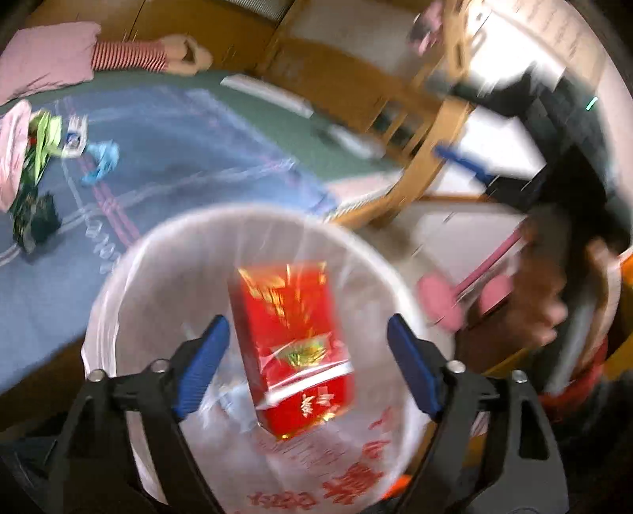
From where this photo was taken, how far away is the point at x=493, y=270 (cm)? 109.7 centimetres.
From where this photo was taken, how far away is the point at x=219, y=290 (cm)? 25.1 centimetres.
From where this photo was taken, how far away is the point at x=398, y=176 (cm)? 106.6 centimetres.
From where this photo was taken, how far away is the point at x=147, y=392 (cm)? 5.7 centimetres.
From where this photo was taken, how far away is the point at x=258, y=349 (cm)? 10.8 centimetres.
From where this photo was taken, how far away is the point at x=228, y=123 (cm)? 53.8 centimetres.
